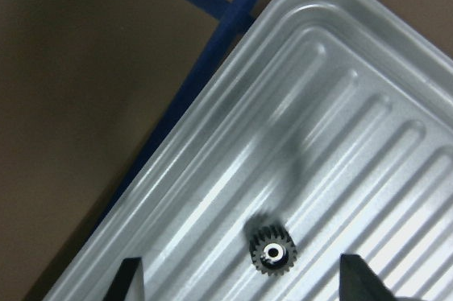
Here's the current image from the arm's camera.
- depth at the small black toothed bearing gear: 17.5 centimeters
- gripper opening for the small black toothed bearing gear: 2.1 centimeters
